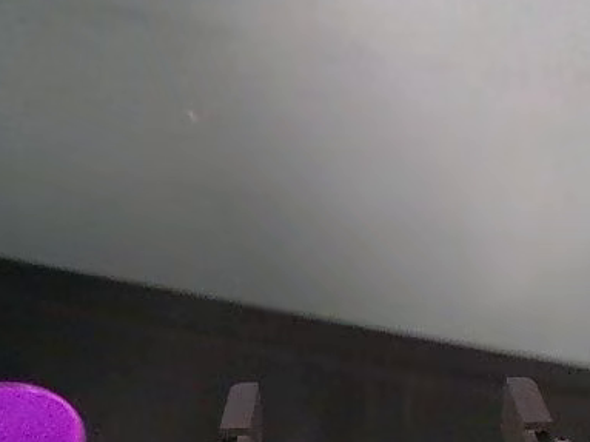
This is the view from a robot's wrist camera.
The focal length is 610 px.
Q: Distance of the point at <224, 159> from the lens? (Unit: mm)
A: 722 mm from the camera.
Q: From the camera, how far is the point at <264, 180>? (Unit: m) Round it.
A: I'd estimate 0.72 m.
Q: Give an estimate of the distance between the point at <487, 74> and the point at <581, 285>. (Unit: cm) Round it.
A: They're about 27 cm apart.
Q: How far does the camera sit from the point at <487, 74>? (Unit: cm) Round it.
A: I'd estimate 61 cm.
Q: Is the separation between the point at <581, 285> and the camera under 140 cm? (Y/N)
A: Y
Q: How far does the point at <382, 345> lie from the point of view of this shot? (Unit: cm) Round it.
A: That's 39 cm.
